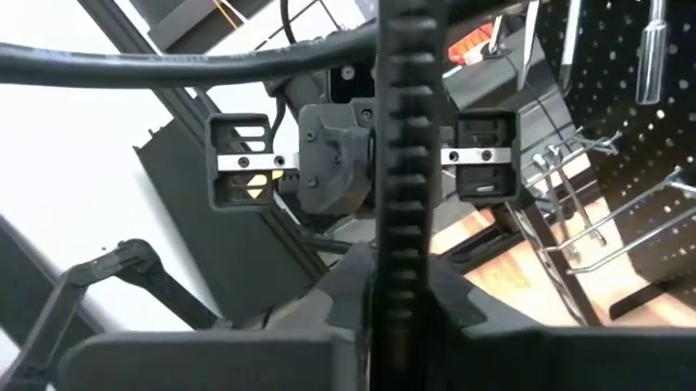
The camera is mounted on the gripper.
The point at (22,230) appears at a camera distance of 241.3 cm.
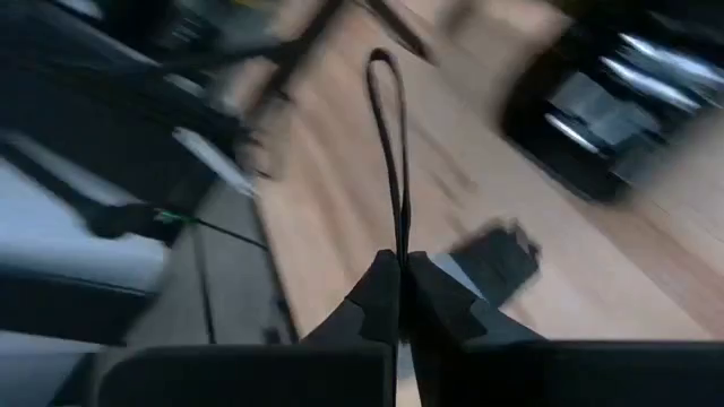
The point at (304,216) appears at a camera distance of 49.2 cm.
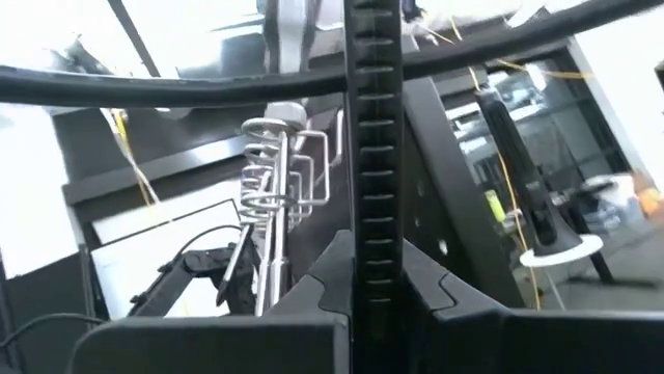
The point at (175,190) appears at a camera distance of 315.3 cm.
